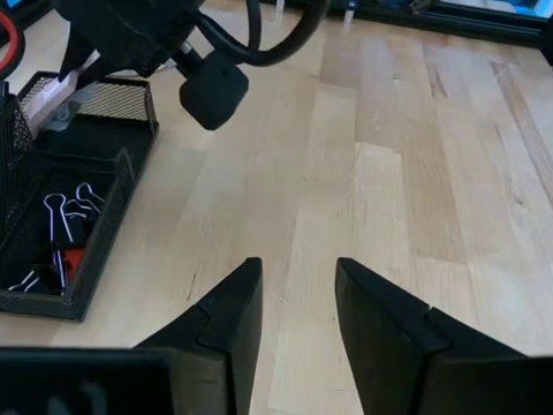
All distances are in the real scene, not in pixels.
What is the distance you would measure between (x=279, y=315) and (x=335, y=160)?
6.75 inches

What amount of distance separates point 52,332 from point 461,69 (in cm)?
55.6

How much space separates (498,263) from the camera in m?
0.311

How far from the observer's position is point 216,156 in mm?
350

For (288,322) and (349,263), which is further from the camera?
(288,322)

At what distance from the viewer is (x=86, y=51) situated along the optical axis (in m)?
0.269

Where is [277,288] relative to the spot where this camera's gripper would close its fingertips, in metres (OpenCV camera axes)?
(-0.004, 0.038, 0.159)

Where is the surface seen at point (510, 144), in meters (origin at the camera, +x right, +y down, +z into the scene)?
(0.256, -0.069, 0.420)

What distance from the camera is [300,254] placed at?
29.1cm

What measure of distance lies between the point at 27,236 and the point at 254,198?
6.83 inches

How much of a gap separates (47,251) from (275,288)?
162 millimetres

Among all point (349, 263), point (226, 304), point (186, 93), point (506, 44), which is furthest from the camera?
point (506, 44)

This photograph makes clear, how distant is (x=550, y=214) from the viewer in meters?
0.355

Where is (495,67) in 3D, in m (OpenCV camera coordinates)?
(0.305, -0.195, 0.535)

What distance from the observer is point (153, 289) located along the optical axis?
25.5cm

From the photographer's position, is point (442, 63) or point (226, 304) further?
point (442, 63)

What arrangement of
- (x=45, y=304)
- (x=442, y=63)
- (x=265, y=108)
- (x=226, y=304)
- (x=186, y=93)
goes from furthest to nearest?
1. (x=442, y=63)
2. (x=265, y=108)
3. (x=186, y=93)
4. (x=45, y=304)
5. (x=226, y=304)

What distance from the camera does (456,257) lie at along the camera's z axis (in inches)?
12.14

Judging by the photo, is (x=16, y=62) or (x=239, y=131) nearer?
(x=16, y=62)

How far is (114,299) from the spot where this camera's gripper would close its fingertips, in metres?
0.184

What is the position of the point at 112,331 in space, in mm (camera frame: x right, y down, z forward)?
(-106, 80, 233)

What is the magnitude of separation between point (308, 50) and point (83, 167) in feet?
1.126

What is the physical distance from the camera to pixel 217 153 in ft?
1.157

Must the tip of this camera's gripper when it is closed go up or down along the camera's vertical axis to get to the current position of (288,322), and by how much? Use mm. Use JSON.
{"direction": "down", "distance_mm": 58}

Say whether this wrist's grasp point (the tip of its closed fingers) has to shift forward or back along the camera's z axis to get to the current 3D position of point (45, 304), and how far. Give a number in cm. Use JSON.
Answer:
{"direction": "forward", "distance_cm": 10.8}

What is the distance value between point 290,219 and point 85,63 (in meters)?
0.203

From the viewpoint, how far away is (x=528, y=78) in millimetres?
526
